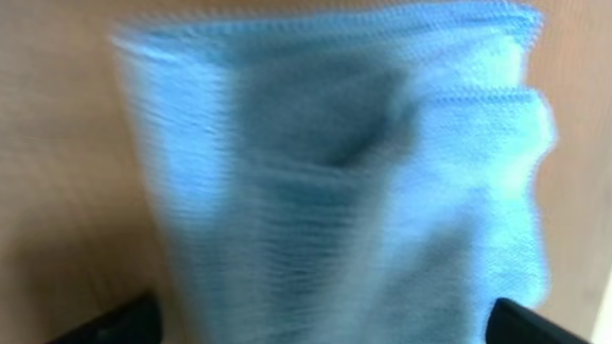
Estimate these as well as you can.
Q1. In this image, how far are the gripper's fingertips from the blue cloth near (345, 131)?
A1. 54 mm

